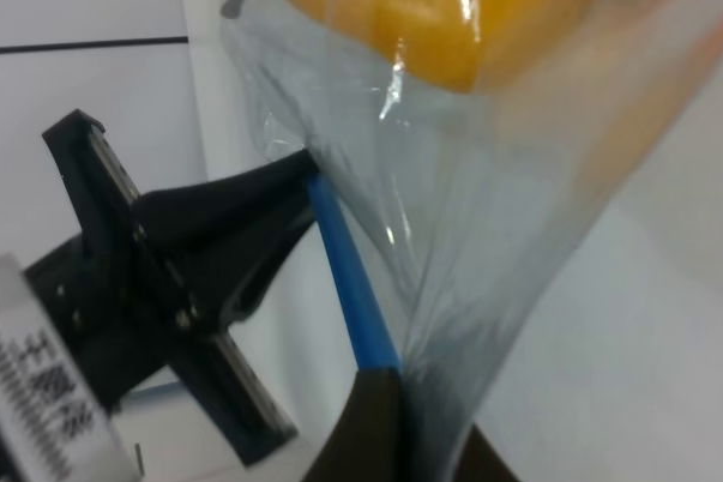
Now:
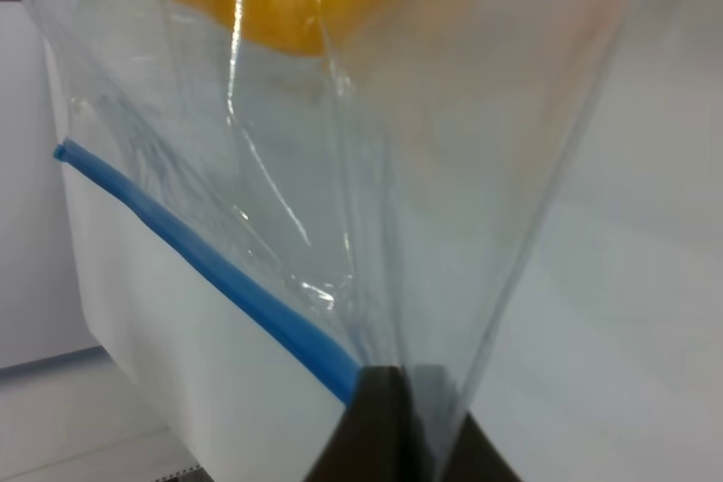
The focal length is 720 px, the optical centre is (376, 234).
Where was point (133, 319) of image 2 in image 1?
[280, 341]
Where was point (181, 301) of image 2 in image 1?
[328, 325]
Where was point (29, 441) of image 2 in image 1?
[177, 455]
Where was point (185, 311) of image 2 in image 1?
[331, 334]
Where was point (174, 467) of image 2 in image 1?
out of view
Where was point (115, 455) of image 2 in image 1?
[255, 470]
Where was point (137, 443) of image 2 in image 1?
[274, 459]
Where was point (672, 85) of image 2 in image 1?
out of view
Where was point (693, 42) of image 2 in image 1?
out of view
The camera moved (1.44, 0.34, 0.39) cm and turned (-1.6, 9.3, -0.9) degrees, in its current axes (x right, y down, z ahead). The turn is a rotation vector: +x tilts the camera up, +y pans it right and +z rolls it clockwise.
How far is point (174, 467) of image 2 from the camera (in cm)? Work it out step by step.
In image 1: out of view, so can't triangulate
Estimated depth ~ 115.5 cm
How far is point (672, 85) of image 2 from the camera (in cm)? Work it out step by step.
In image 1: out of view, so can't triangulate
Estimated depth ~ 16.1 cm
